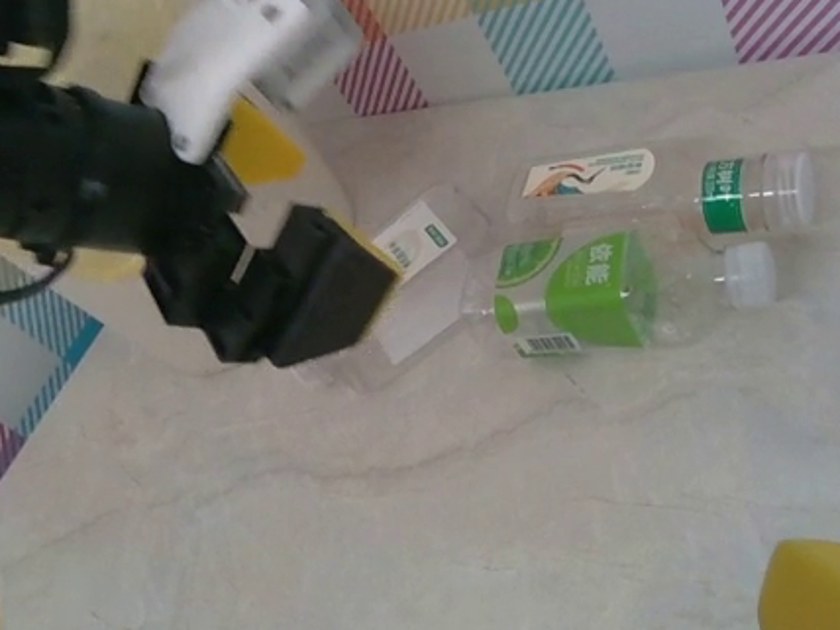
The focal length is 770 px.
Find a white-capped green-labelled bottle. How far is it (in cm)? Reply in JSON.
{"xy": [581, 291], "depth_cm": 39.9}
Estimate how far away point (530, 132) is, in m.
0.595
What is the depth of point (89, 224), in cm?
26.9
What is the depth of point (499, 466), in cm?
43.0
